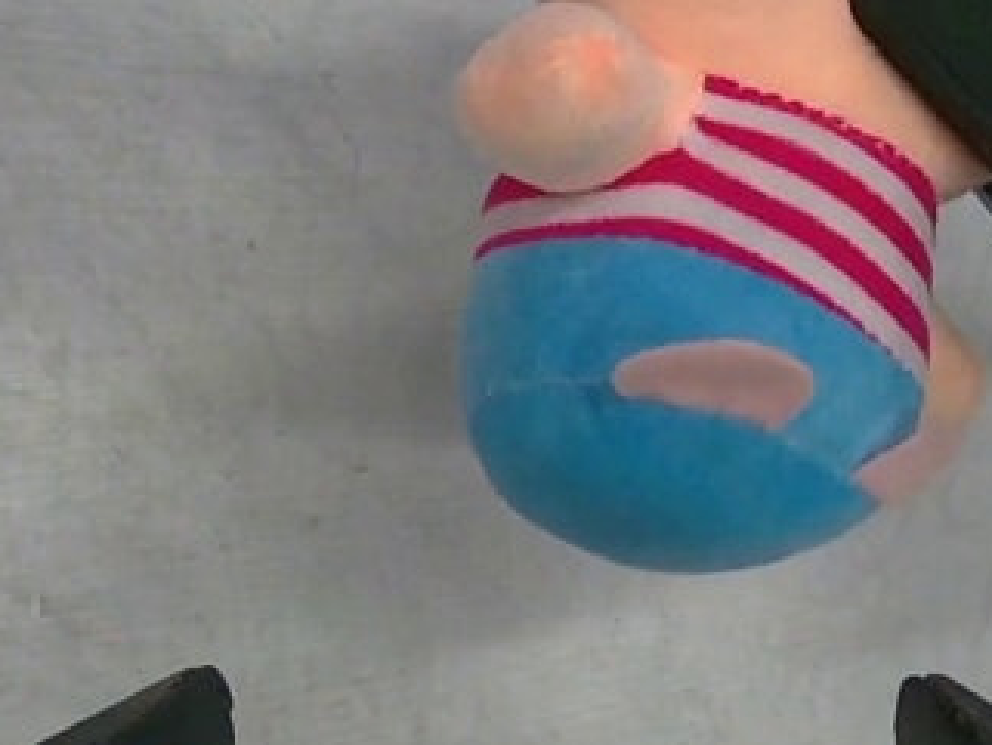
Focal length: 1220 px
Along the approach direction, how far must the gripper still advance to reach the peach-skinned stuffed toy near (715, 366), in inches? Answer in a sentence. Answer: Depth-wise, along the approach, the peach-skinned stuffed toy near (715, 366) lies in front of the fingers by 2.3 in.
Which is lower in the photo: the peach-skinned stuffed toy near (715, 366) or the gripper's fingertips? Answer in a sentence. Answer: In the photo, the gripper's fingertips appear lower than the peach-skinned stuffed toy near (715, 366).
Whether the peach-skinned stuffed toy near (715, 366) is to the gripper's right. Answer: Yes
